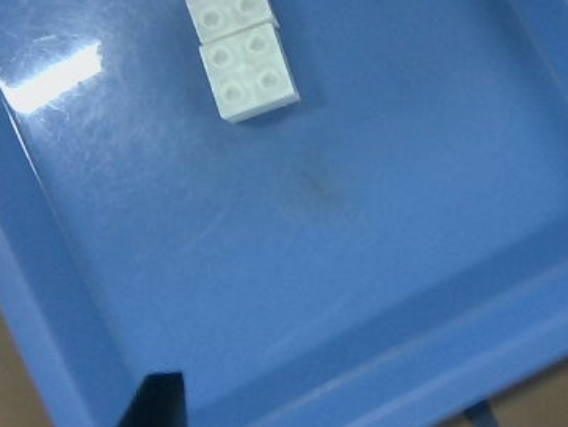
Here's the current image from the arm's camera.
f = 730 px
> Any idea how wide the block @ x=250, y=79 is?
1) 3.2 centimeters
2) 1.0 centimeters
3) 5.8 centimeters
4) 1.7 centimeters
1
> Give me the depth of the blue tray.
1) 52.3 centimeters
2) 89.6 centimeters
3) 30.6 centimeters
3
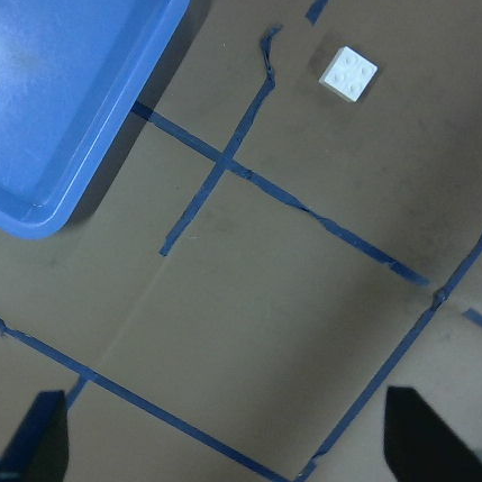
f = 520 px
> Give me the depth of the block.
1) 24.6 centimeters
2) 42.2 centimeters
2
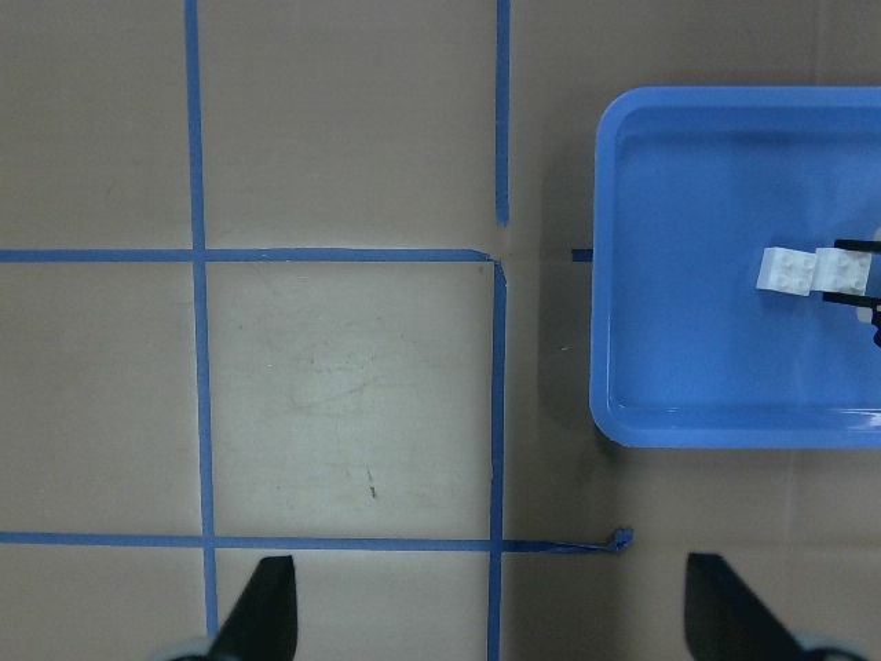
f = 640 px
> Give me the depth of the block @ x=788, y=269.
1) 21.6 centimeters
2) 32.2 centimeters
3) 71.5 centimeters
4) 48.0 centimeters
4
